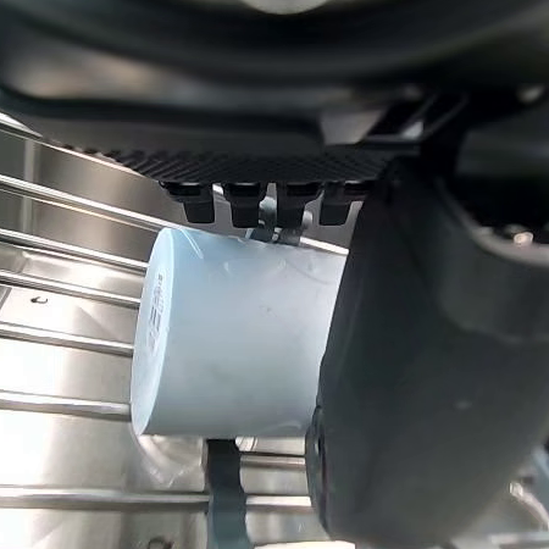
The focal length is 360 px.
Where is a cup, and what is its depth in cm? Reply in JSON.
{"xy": [236, 312], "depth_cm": 10.6}
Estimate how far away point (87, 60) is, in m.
0.042
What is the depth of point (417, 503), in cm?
6.1
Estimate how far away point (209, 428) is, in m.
0.110
